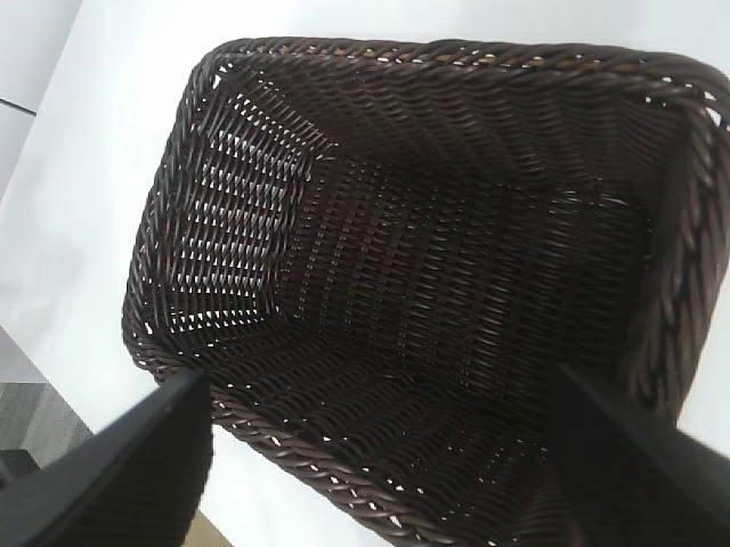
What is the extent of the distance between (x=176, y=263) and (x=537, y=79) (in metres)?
0.24

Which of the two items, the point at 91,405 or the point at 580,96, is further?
the point at 91,405

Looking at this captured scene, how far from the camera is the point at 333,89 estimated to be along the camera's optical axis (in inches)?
12.40

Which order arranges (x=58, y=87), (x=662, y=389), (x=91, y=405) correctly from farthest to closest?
1. (x=58, y=87)
2. (x=91, y=405)
3. (x=662, y=389)

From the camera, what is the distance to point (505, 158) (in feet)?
1.01

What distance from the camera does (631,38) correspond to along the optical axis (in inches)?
12.76

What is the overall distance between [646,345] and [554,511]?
0.291 ft

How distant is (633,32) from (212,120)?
247 millimetres

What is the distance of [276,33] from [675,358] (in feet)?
1.34

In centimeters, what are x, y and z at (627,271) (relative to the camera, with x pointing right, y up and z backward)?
(12.7, -0.5, -29.0)

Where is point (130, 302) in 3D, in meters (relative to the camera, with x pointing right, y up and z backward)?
(-0.143, -0.025, -0.353)

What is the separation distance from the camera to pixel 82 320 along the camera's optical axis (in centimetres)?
52.8

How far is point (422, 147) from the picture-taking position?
1.108 feet

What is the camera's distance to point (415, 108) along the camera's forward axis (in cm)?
29.4

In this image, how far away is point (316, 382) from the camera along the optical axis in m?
0.32

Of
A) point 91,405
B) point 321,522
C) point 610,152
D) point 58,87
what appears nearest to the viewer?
point 610,152

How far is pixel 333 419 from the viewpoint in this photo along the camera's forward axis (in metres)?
0.28

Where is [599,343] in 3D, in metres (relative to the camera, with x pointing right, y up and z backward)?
(0.113, -0.041, -0.288)

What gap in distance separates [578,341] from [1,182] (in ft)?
2.16

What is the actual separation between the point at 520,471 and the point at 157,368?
0.645ft

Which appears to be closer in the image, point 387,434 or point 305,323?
point 387,434

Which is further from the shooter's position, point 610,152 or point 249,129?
point 249,129

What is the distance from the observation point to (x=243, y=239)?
1.280ft
